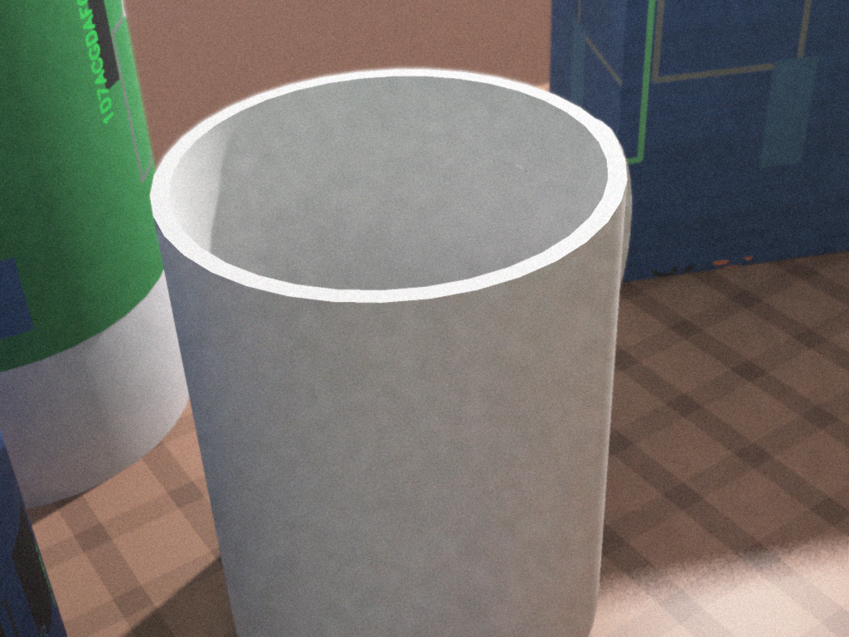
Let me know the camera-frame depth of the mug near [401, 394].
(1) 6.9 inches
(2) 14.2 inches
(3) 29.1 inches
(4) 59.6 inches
(1)
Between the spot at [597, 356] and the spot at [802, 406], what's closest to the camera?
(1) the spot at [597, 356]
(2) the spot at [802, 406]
(1)
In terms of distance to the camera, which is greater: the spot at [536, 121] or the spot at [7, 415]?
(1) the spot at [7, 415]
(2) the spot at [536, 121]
(1)
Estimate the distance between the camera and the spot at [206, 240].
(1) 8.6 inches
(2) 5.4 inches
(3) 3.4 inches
(1)
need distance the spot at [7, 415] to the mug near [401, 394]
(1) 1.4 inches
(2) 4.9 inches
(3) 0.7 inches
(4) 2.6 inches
(2)
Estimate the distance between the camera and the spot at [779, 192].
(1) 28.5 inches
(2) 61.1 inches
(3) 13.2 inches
(3)
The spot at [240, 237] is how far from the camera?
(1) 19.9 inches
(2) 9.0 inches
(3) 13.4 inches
(2)
